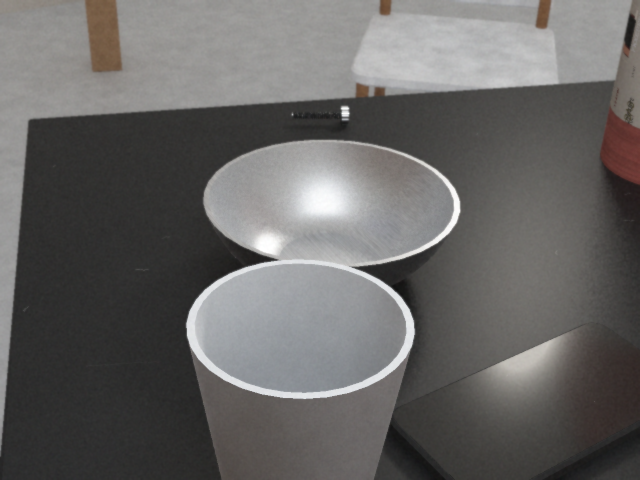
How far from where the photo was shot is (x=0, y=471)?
0.408 metres

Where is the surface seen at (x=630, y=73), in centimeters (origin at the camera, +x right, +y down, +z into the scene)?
(21.0, -11.3, 62.8)

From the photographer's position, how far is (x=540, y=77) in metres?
1.966

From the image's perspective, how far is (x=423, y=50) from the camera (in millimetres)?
2083

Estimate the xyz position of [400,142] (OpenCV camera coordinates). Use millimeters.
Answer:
(60, -73, 695)

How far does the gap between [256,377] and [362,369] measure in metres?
0.046

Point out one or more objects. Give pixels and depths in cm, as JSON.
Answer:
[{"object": "bowl", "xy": [332, 207], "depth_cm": 58.6}]

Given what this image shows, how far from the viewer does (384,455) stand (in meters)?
0.422

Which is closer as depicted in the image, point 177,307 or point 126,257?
point 177,307

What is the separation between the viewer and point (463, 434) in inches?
16.64

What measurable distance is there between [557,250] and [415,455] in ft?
0.681

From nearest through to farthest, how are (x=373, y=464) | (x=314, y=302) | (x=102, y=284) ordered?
1. (x=373, y=464)
2. (x=314, y=302)
3. (x=102, y=284)

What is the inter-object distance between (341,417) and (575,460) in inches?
5.59

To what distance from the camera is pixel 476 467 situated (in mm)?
406

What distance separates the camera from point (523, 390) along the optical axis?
45.0cm

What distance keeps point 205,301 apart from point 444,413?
0.453 feet

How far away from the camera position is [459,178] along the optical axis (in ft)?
2.131
